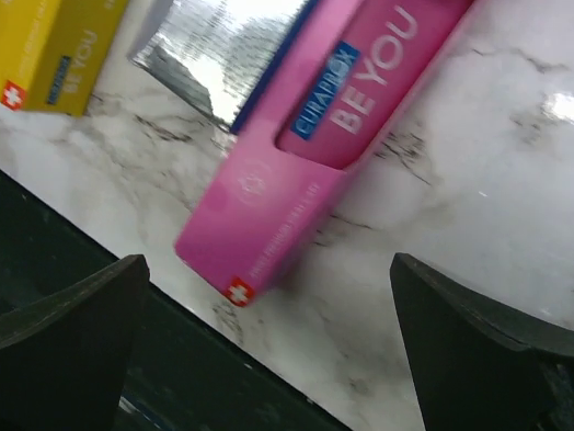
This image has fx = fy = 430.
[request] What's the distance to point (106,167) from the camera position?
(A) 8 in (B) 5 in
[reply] (A) 8 in
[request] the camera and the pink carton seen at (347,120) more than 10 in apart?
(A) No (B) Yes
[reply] (A) No
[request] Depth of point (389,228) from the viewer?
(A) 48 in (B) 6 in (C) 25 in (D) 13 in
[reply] (B) 6 in
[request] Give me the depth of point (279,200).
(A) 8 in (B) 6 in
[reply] (B) 6 in
